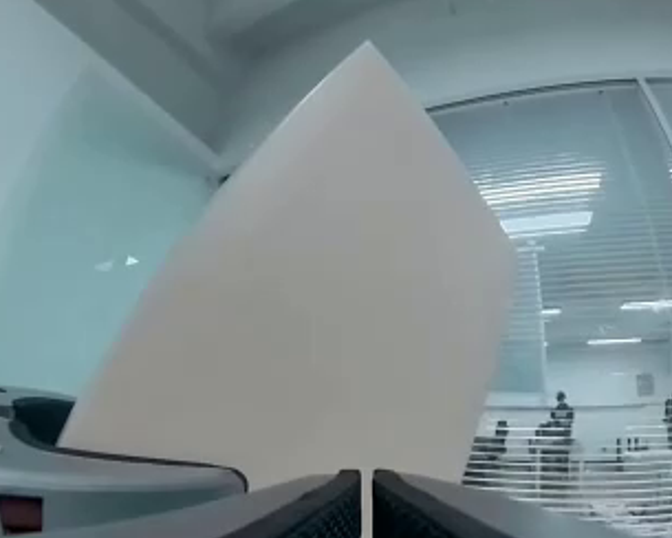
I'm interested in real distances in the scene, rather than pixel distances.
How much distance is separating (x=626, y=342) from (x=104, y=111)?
2.077 meters

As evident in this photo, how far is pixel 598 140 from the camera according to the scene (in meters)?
0.889

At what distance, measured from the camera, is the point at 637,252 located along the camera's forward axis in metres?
0.720

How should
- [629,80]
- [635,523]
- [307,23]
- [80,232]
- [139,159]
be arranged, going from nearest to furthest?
[635,523]
[629,80]
[80,232]
[139,159]
[307,23]

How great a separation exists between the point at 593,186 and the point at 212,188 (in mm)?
1704

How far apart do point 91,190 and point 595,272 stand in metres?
1.825

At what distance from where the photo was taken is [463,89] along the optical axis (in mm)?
1215

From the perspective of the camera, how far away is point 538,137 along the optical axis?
1.000 metres

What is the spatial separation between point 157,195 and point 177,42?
1149mm

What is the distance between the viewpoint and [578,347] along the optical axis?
2.388 ft

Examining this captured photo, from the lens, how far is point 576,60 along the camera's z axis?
1021 mm

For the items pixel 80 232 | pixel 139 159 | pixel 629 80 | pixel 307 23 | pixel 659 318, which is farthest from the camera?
pixel 307 23

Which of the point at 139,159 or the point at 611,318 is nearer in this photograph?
the point at 611,318

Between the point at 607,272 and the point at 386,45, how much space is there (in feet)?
4.987

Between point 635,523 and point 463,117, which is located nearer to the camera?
point 635,523

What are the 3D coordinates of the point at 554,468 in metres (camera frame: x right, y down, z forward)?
(0.547, 0.492, 0.641)

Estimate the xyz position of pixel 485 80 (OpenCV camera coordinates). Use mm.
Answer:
(582, -769, 1182)

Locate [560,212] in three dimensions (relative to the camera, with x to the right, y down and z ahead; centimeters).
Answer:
(66.9, -18.4, 87.5)

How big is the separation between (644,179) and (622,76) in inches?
18.98

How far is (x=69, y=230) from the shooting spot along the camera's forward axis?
1140 mm

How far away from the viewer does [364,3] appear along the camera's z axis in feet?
5.797

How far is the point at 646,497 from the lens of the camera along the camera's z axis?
0.488 meters
